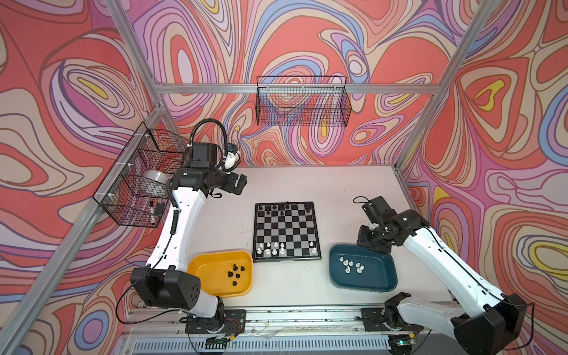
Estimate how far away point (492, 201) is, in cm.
70.0
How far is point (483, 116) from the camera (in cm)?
74.4
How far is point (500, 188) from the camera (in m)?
0.680
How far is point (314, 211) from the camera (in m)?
1.034
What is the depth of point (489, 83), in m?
0.719
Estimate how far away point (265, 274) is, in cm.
86.2
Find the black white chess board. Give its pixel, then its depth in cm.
(283, 231), 95.6 cm
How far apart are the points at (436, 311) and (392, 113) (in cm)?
85.1
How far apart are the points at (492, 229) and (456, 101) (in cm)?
49.9
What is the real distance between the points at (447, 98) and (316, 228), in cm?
78.2
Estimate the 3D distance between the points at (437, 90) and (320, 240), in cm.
81.7
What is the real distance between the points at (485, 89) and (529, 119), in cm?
19.3
